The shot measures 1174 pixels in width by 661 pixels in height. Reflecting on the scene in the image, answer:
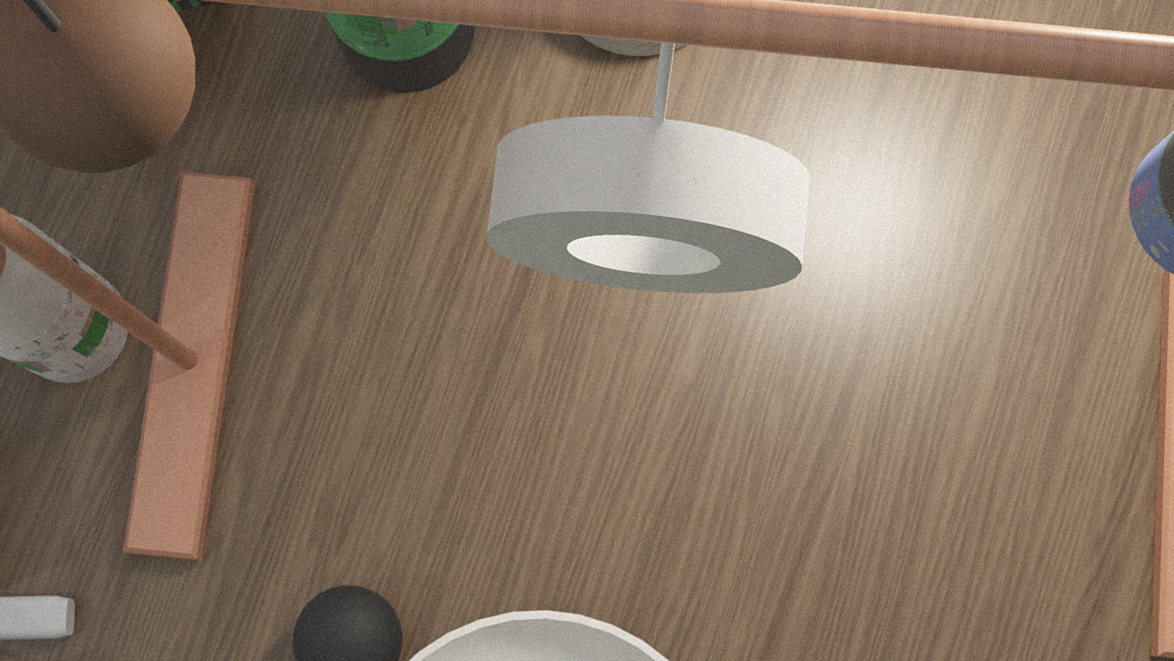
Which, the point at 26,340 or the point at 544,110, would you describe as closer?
the point at 26,340

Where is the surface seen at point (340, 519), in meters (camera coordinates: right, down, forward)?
(-0.101, 0.078, 0.673)

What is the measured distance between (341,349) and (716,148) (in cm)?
39.7

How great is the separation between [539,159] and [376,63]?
37.2 centimetres

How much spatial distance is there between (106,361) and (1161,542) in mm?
437

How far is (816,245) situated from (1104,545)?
0.170 m

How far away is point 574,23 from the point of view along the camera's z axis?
26.0cm

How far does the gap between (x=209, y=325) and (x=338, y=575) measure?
11.6 cm

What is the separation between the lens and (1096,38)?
0.258 meters

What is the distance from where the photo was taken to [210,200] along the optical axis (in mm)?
687

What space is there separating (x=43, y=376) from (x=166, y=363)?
51mm

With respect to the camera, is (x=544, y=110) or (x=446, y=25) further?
(x=544, y=110)

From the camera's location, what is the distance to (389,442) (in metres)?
0.679

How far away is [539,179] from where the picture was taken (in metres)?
0.319

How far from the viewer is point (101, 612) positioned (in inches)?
26.23

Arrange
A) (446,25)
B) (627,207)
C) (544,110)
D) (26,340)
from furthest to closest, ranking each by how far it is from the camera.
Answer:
(544,110)
(446,25)
(26,340)
(627,207)

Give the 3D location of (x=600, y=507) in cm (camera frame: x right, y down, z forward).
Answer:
(0.6, 7.3, 67.4)

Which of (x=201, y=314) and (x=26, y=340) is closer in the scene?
(x=26, y=340)

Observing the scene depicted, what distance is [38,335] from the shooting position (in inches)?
23.86

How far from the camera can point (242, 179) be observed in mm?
690

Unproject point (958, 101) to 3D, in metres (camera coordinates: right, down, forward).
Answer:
(0.160, -0.098, 0.707)

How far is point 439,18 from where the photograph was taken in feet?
0.861

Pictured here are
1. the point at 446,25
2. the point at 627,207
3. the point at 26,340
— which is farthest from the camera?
the point at 446,25
